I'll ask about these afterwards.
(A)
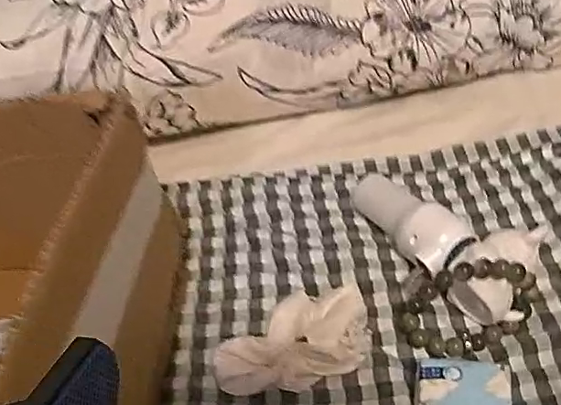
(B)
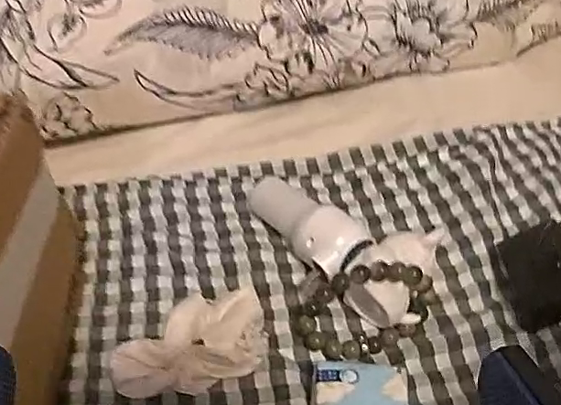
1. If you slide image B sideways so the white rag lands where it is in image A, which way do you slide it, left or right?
right
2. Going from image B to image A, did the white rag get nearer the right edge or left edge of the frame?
right edge
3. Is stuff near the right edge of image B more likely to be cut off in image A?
yes
